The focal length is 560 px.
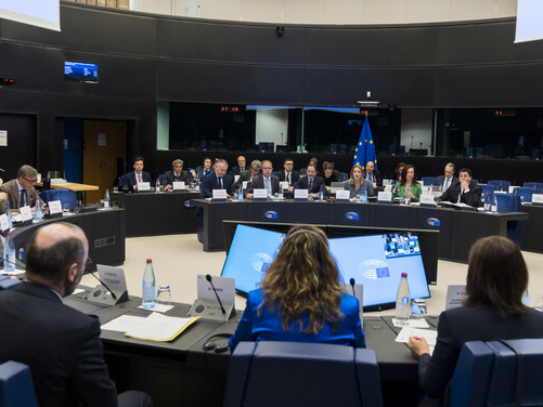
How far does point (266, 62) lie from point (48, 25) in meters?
4.83

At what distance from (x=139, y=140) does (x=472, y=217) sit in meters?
6.78

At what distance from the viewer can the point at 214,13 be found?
13331 millimetres

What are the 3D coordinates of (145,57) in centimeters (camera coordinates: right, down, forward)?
(-250, -291, 1108)

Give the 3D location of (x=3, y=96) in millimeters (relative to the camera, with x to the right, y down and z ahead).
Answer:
(-4477, -1791, 9383)

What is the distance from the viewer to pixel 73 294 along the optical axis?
338 centimetres

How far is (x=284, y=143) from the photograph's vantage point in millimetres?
12156

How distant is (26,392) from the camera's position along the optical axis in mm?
1571

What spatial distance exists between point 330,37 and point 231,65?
7.19ft

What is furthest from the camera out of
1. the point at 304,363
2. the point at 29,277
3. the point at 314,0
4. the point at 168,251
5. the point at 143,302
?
the point at 314,0

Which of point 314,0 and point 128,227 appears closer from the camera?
point 128,227

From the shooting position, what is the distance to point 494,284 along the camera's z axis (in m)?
2.09

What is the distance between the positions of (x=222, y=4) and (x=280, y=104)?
336 centimetres

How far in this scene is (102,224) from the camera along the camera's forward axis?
6.87 m

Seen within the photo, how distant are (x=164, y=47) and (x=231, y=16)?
9.28 ft

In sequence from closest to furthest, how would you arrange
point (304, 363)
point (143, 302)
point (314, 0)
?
point (304, 363)
point (143, 302)
point (314, 0)

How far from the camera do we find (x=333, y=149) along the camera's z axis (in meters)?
12.1

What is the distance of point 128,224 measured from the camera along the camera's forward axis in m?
8.95

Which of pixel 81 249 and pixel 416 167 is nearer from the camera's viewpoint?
pixel 81 249

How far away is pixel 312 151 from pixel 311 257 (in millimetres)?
10062

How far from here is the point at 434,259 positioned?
464 cm

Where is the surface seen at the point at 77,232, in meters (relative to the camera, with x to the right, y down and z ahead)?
(-0.72, 0.10, 2.10)

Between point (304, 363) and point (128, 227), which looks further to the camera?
point (128, 227)
